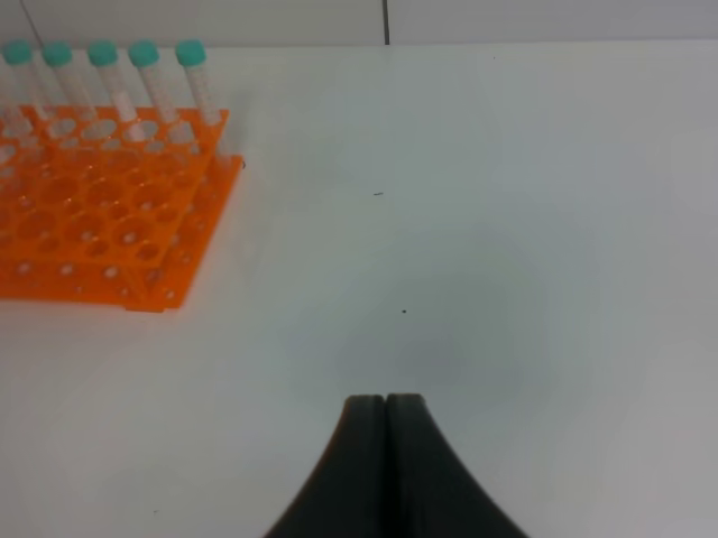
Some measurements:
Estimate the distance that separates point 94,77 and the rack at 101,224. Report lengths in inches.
Roughly 11.9 in.

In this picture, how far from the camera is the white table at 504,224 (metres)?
The camera is 0.526 m from the white table at 504,224.

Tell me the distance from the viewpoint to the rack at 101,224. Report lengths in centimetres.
Its depth is about 47.5 cm.

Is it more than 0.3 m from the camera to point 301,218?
Yep.

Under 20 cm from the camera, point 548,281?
Nope.

